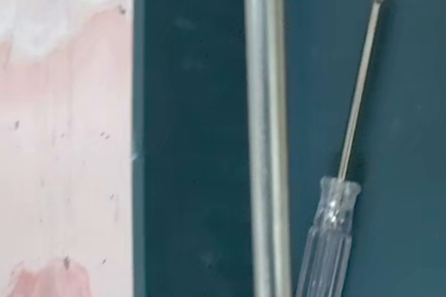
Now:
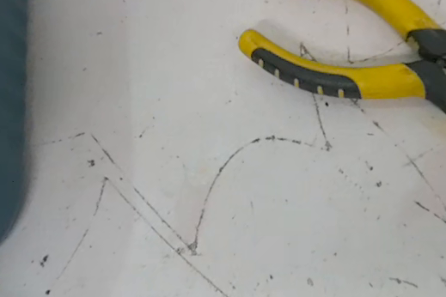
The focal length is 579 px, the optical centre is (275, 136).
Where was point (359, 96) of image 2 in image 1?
out of view
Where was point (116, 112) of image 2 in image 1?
out of view
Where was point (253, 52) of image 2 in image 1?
out of view
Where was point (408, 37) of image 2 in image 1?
out of view
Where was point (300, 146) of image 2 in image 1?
out of view
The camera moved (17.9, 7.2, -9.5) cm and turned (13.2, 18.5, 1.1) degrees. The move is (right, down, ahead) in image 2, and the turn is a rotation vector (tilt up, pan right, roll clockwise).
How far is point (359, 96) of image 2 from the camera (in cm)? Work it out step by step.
Same point in image 1: out of view, so can't triangulate
Depth by eye: about 24.6 cm
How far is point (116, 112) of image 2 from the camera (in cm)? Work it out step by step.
Same point in image 1: out of view, so can't triangulate
Depth by eye: about 28.0 cm
